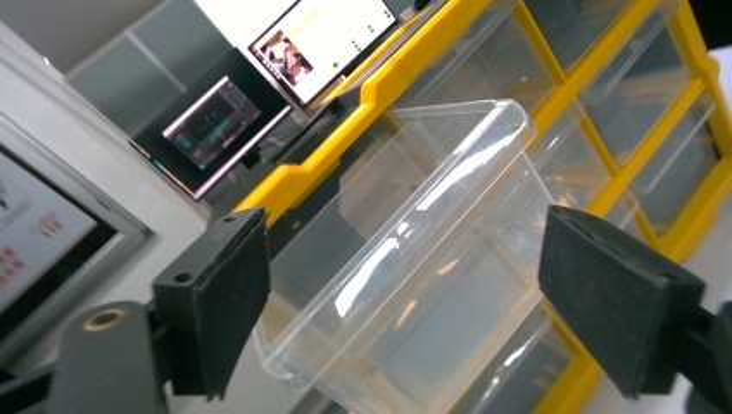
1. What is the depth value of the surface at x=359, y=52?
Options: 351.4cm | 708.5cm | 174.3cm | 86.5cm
174.3cm
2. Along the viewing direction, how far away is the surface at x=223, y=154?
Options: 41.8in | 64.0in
64.0in
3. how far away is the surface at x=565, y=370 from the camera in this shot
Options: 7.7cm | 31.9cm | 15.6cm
31.9cm
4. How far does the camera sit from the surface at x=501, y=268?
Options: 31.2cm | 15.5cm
15.5cm
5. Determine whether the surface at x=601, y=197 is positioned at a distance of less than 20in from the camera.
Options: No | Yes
Yes
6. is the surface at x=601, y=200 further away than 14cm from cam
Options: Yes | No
Yes
